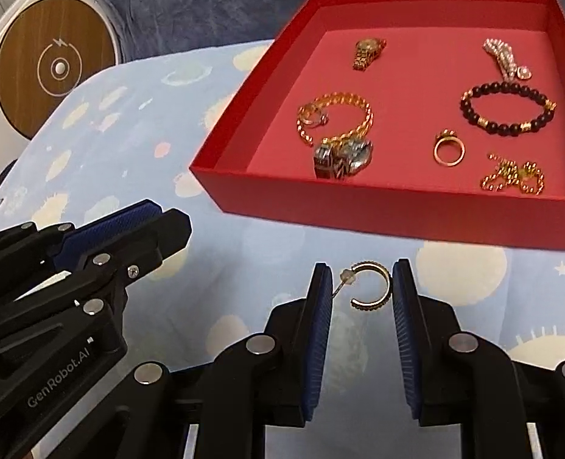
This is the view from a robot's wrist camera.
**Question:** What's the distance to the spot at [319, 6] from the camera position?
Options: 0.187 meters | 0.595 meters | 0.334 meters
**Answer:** 0.334 meters

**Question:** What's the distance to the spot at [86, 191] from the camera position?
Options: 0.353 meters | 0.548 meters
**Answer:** 0.353 meters

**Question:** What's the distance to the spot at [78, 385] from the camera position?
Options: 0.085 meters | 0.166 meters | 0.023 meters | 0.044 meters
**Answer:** 0.085 meters

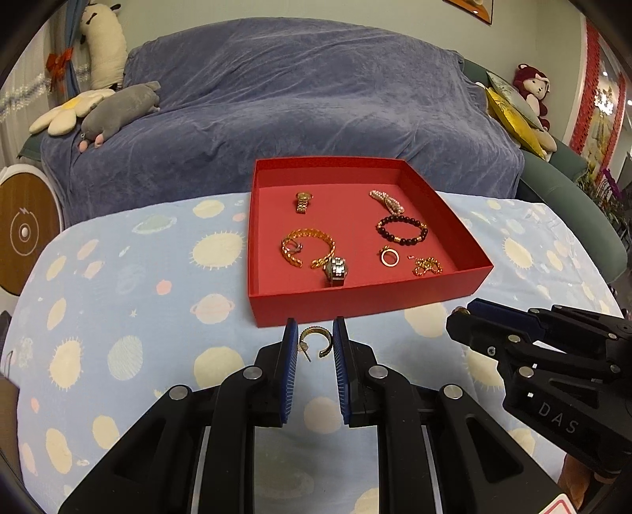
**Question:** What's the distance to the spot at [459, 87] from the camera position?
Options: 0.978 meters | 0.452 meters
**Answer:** 0.978 meters

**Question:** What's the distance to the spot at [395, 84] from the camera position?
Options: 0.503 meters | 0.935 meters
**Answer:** 0.935 meters

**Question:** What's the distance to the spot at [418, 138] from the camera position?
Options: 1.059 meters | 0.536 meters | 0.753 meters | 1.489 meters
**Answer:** 0.753 meters

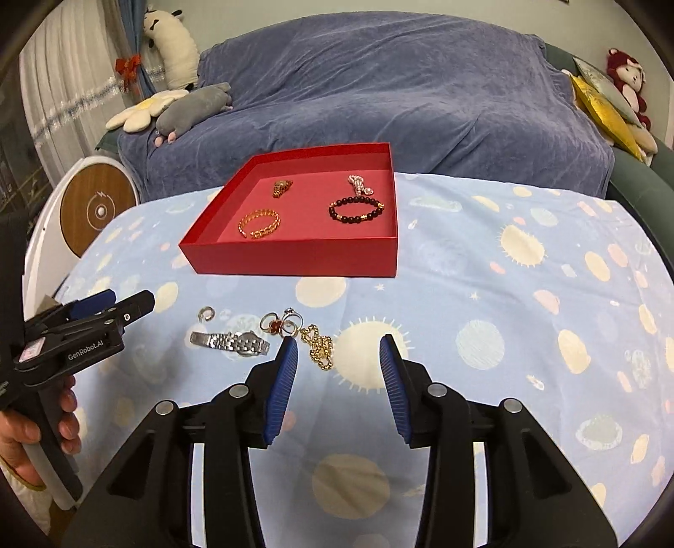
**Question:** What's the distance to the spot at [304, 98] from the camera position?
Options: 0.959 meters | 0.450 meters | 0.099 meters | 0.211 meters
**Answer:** 0.959 meters

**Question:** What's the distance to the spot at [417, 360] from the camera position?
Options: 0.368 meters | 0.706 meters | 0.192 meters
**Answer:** 0.192 meters

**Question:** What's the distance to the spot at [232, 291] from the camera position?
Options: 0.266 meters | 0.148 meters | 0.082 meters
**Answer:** 0.266 meters

